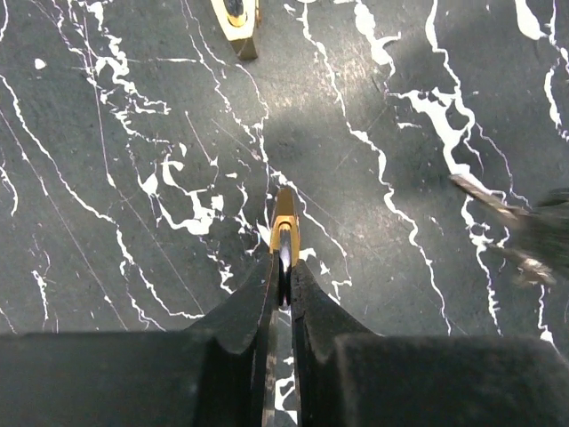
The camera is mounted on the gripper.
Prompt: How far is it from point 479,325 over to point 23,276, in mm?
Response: 244 millimeters

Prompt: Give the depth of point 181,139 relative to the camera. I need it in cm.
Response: 18.6 centimeters

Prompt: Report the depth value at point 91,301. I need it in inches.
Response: 8.0 inches

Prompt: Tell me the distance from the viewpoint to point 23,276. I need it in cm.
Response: 20.0 centimeters

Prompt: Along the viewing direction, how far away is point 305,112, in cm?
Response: 18.4 centimeters

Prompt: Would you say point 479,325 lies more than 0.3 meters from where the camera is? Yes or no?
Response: No

